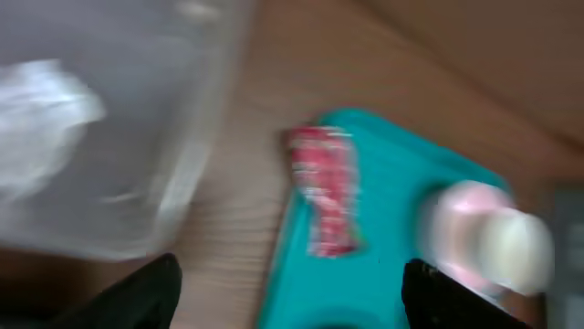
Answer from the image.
Tell the distance of the fingers tips to the red wrapper at x=324, y=186. Use a full sentence. Right now, the red wrapper at x=324, y=186 is 0.200 m from the gripper tips.
gripper has to go right for the tub at x=156, y=184? Return a boolean. false
Which direction, left or right, aligns the end effector with the white napkin at x=41, y=129? Use a full sentence. To bring the tool in line with the white napkin at x=41, y=129, nudge it left.
Tell me whether the jaws would still fall short of the white napkin at x=41, y=129 once pushed 0.09 m along their axis. Return a boolean. true
Looking down the gripper's axis, how far ahead of the tips is the tub at x=156, y=184? Use a full sentence. Looking down the gripper's axis, the fingertips are behind the tub at x=156, y=184 by 0.152 m.
